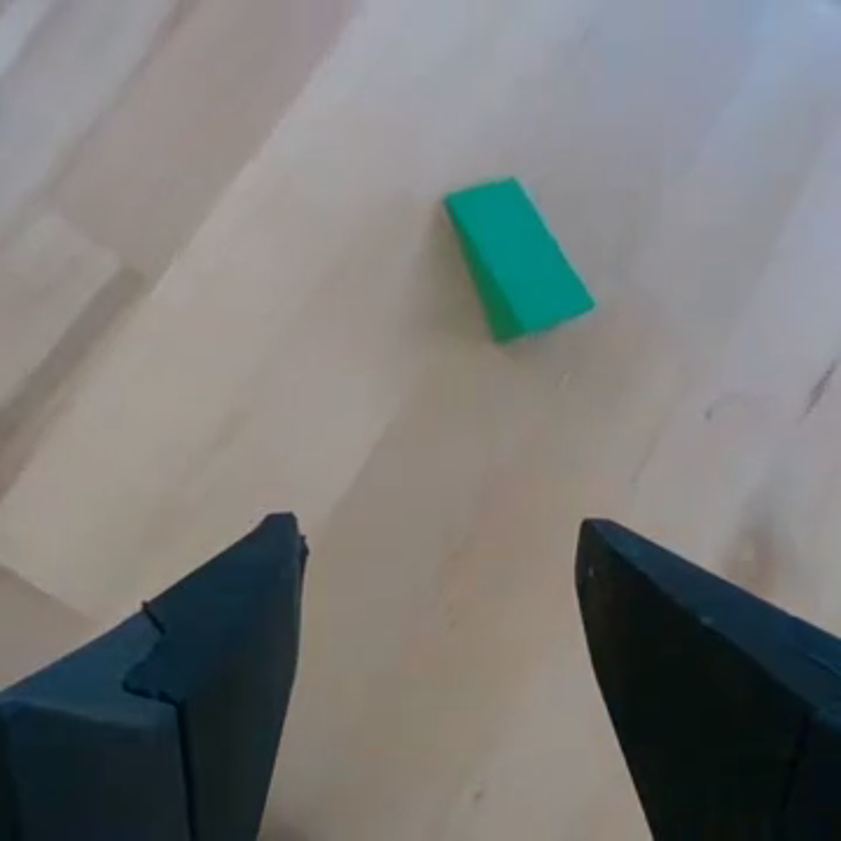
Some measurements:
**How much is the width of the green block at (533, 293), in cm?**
3.3 cm

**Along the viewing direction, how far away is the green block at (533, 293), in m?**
0.267 m

